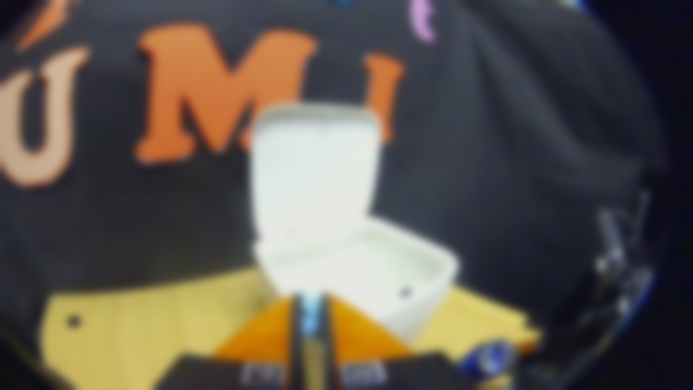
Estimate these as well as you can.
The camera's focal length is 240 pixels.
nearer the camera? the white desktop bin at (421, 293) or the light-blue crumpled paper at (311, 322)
The light-blue crumpled paper.
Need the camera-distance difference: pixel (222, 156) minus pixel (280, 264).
~14.2 cm.
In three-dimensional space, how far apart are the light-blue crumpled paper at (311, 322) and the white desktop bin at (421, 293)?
~15.5 cm.
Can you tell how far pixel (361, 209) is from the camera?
~41.8 cm.
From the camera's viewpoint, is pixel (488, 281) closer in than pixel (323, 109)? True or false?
False.
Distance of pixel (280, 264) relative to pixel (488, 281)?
~76.0 cm.
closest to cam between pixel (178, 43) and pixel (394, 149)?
Pixel (178, 43).
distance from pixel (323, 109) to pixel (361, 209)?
~20.5 cm.
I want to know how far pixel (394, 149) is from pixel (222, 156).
~52.3 cm.
